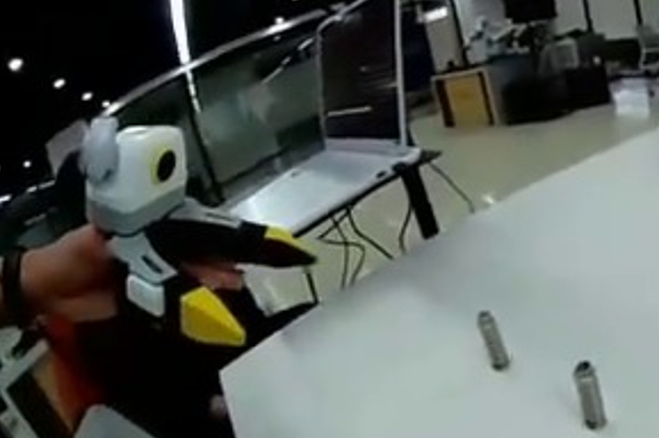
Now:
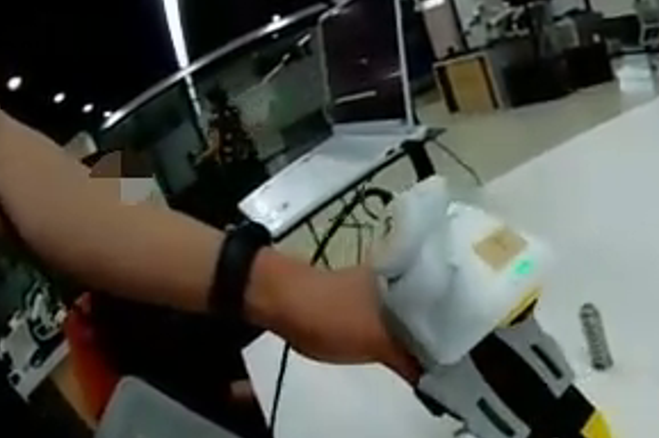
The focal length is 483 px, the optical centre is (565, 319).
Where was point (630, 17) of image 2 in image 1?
[631, 40]
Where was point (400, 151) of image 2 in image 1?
[391, 174]
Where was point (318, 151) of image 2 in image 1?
[308, 166]
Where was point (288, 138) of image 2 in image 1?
[283, 142]
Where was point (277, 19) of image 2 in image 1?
[279, 21]
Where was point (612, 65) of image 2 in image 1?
[610, 87]
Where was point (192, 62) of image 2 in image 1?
[194, 59]
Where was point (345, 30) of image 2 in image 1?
[344, 40]
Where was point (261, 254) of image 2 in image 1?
moved
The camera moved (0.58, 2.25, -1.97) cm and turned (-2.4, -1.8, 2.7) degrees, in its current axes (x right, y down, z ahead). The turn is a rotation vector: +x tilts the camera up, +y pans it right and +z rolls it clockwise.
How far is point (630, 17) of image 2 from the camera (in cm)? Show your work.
In image 1: (631, 40)
Lens distortion: too large to triangulate
Estimated depth: about 487.2 cm
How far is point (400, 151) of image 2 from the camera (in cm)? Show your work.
In image 1: (391, 174)
Lens distortion: too large to triangulate
Estimated depth: about 59.0 cm
